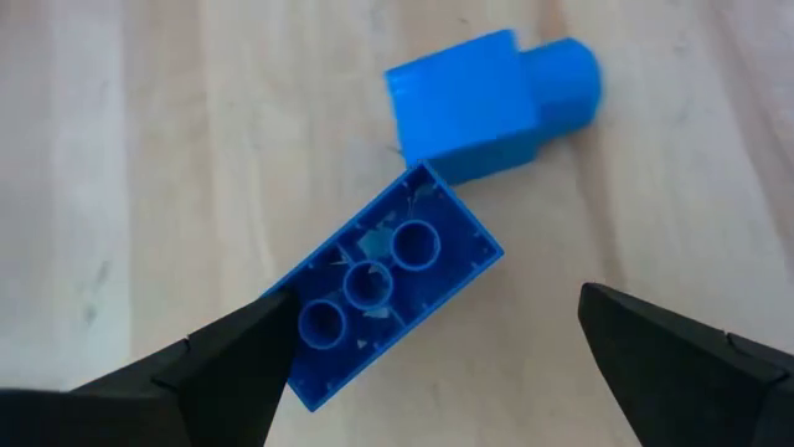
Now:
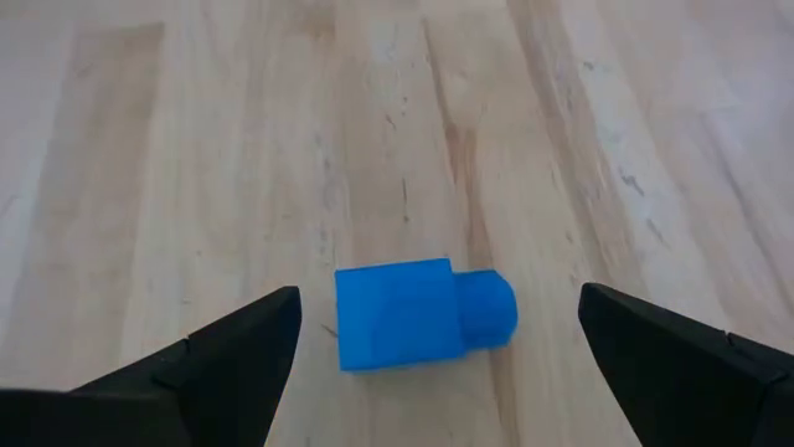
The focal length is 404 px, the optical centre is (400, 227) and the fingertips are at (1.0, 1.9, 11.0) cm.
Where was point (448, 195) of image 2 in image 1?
out of view
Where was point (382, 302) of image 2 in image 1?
[439, 91]
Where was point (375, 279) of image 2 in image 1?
[429, 69]
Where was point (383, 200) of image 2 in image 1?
[437, 6]
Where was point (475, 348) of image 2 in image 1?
[554, 132]
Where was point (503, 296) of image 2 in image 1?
[583, 63]
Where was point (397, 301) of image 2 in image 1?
[455, 87]
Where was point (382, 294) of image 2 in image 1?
[438, 83]
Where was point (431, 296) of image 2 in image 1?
[493, 74]
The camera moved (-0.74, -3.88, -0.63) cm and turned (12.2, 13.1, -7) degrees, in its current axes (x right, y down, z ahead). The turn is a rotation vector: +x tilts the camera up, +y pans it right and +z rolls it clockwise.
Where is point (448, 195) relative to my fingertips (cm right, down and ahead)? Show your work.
Same point in image 1: out of view, so can't triangulate
Estimated depth ≈ 17.6 cm
Right of the camera = (x - centre x) · depth / focal length = (448 - 400) · 17.6 / 404 = 2.1 cm
Down from the camera = (y - centre y) · depth / focal length = (195 - 227) · 17.6 / 404 = -1.4 cm
From the fingertips = (right, down, depth) - fingertips = (2.1, -1.4, 17.6) - (1.0, 1.9, 11.0) = (1.1, -3.3, 6.6) cm
Between the fingers? no
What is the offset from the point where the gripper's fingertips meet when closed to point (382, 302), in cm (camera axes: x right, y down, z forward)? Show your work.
Same point in image 1: (439, 91)
Lens distortion: small
With the camera's turn undone = (439, 91) rotated by (-12.2, -13.1, 7) degrees = (357, 182)
Shift in y = 182 - 302 = -120 px
Pixels from centre = 182 - 227 = -45 px
Depth = (focal length · move down - pixels from centre · move ahead) / shift = (404 · (-3.88) - (-45) · (-0.63)) / (-120) = (-1567.52 - 28.35) / (-120) = -1595.87 / (-120) = 13.3 cm
Right of the camera = (x - centre x) · depth / focal length = (382 - 400) · 13.3 / 404 = -0.6 cm
Down from the camera = (y - centre y) · depth / focal length = (302 - 227) · 13.3 / 404 = 2.5 cm
From the fingertips = (right, down, depth) - fingertips = (-0.6, 2.5, 13.3) - (1.0, 1.9, 11.0) = (-1.6, 0.6, 2.3) cm
Between the fingers? no
